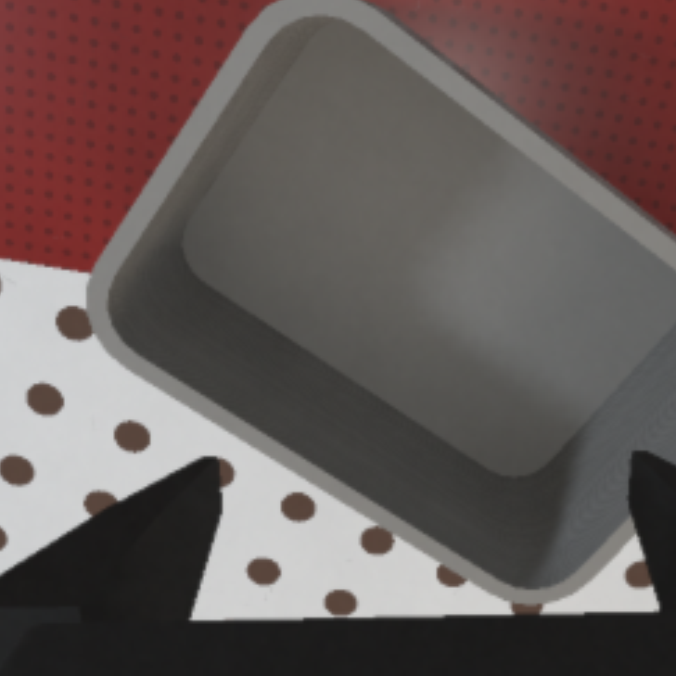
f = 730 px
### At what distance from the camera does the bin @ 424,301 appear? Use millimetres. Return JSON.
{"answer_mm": 335}

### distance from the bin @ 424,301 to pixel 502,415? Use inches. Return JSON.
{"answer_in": 2.8}

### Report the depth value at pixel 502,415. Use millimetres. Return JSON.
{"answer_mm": 353}

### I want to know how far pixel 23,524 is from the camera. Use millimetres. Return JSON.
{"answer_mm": 419}

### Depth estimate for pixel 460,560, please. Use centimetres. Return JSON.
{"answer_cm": 29.5}

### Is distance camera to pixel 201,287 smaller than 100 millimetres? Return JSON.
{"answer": false}

